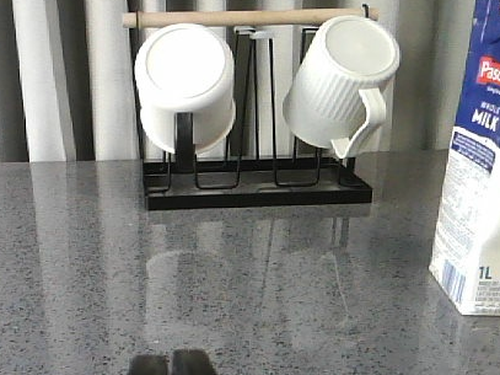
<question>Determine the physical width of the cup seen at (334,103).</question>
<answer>Just about 8.4 cm.</answer>
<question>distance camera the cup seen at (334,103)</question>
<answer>I'd estimate 53.3 cm.</answer>
